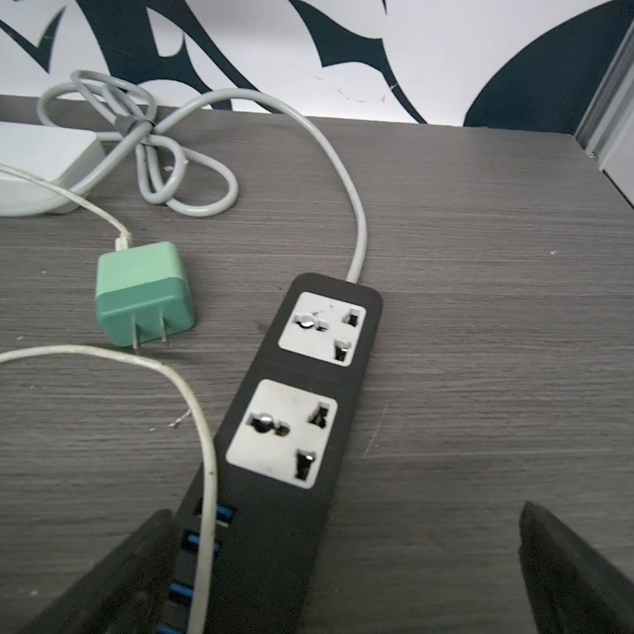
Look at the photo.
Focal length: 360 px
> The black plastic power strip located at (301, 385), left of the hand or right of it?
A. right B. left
B
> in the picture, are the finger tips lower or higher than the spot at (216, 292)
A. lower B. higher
A
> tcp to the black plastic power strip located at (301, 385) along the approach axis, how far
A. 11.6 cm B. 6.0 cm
B
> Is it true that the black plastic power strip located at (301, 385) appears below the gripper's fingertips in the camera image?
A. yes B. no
B
